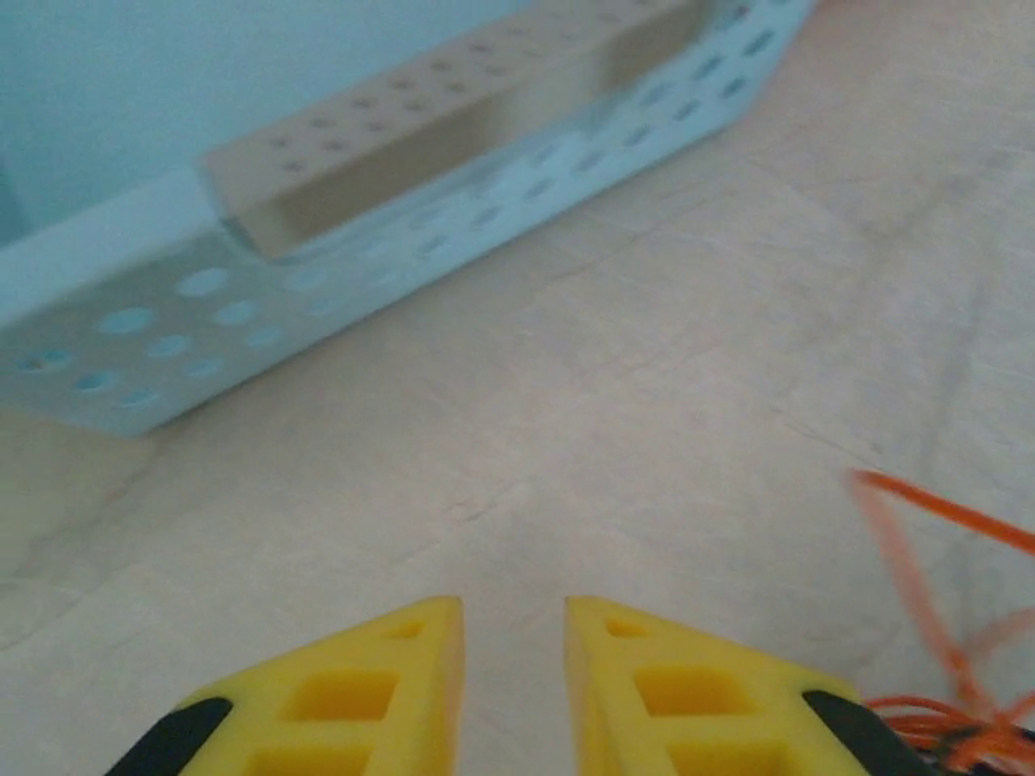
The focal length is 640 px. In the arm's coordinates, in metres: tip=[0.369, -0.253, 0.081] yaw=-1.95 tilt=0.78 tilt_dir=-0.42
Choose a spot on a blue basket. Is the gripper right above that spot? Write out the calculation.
Blue basket: pixel (141, 306)
Where the gripper would land: (502, 619)
Offset right in the image ≈ -0.062 m
Offset up in the image ≈ 0.050 m
Image right, in the arm's axes = (cos(yaw), sin(yaw)) = (cos(-1.95), sin(-1.95)) = (-0.370, -0.929)
Image up, in the arm's axes = (-sin(yaw), cos(yaw)) = (0.929, -0.370)
Move = offset right × image right + offset up × image up = -0.062 × (-0.370, -0.929) + 0.050 × (0.929, -0.370) = (0.069, 0.039) m
Goal = tip + move = (0.369, -0.253) + (0.069, 0.039) = (0.438, -0.214) m
Distance to move = √(0.069² + 0.039²) = 0.079 m
Lined up (within 0.02 m)? 0.079 ≥ 0.02, so no
